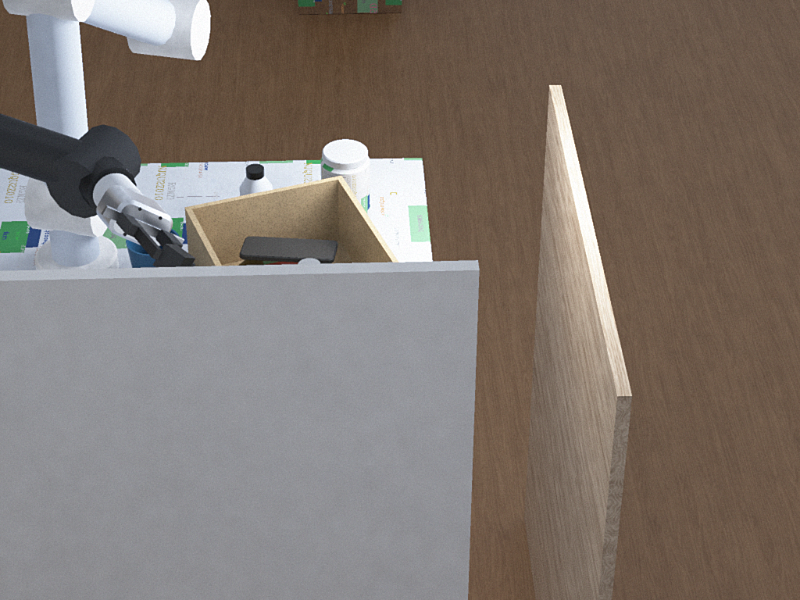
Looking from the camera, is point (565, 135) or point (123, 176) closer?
point (123, 176)

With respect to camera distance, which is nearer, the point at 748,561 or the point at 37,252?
the point at 37,252

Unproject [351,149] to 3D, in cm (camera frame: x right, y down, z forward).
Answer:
(-7.8, -24.3, 295.5)

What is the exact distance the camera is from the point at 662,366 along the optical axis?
414.4 cm

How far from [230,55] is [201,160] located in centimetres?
57.8

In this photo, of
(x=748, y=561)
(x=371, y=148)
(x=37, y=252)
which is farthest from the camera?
(x=371, y=148)

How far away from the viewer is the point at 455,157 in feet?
15.968

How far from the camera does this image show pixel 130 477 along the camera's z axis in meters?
2.290

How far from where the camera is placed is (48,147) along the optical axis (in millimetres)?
2494

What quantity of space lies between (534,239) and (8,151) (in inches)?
88.50

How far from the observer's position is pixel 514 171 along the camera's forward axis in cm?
481.1

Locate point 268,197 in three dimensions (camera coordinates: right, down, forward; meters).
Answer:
(-0.208, -0.163, 2.890)

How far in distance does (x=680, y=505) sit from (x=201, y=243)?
1412mm

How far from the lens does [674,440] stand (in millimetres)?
3936

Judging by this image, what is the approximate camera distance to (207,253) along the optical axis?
276.3 cm

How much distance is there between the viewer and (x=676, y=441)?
3.932 m

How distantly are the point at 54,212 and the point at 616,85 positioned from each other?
268.5 centimetres
